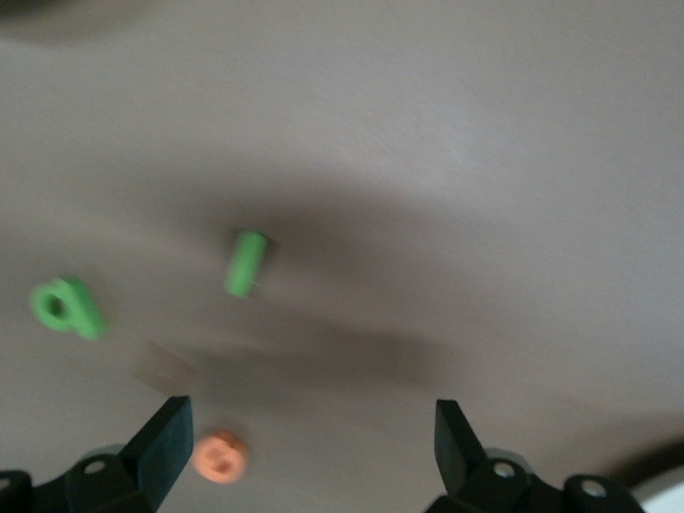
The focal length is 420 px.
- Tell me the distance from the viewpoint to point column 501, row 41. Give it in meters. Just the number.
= 0.180
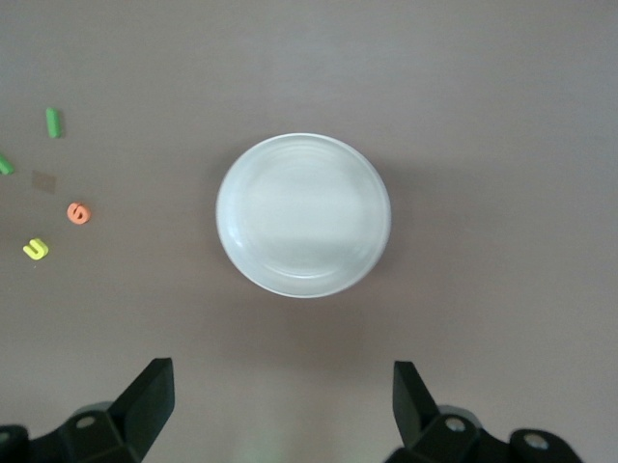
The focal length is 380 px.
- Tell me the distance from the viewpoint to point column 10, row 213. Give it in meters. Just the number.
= 0.477
